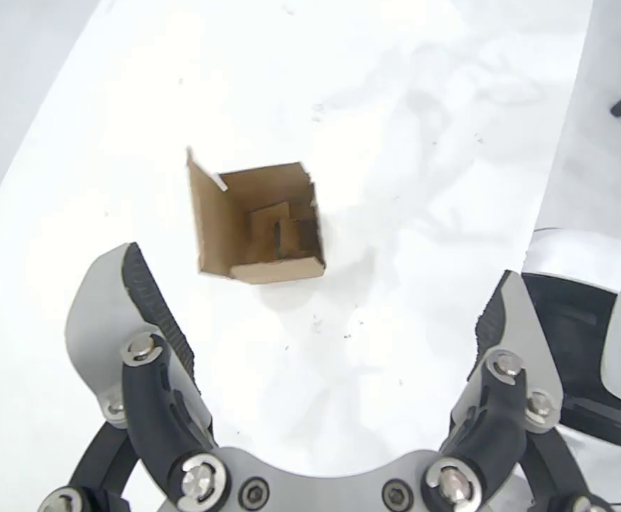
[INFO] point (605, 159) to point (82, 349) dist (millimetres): 1503
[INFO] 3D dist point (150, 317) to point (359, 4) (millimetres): 472
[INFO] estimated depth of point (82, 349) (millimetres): 87
